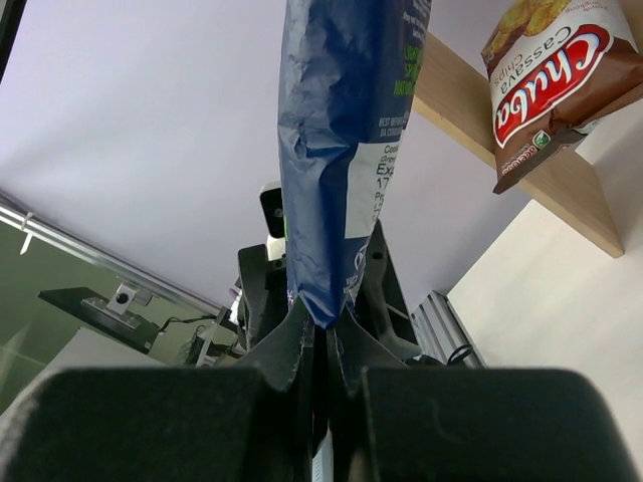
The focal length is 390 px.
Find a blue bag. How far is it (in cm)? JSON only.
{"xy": [352, 52], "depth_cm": 8.3}
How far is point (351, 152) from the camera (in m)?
0.091
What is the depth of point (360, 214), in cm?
9.9
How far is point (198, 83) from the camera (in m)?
0.681
